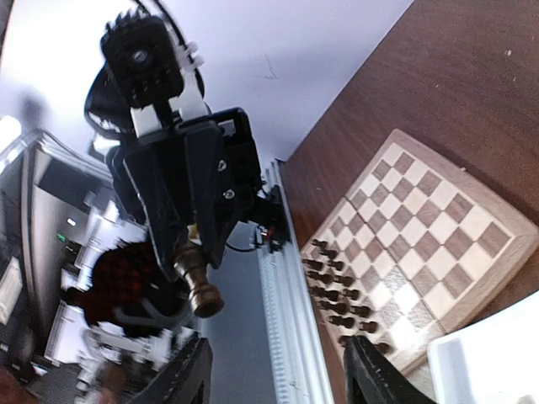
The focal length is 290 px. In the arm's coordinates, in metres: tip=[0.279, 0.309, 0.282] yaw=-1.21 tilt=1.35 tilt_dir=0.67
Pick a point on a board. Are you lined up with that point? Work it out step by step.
Board: at (427, 243)
Spot straight below the gripper: (486, 359)
Offset right in the picture ≈ -0.016 m
Offset up in the picture ≈ 0.151 m
Picture right, in the arm's axes = (cos(yaw), sin(yaw)) = (cos(-1.21), sin(-1.21)) = (0.353, -0.936)
Picture up, in the arm's axes = (-sin(yaw), cos(yaw)) = (0.936, 0.353)
Move = offset right × picture right + offset up × picture up = -0.016 × (0.353, -0.936) + 0.151 × (0.936, 0.353) = (0.136, 0.068) m
Target = tip + move = (0.279, 0.309) + (0.136, 0.068) = (0.415, 0.377) m
Distance to move = √(0.136² + 0.068²) = 0.152 m
Lined up (within 0.02 m)? 0.152 ≥ 0.02, so no
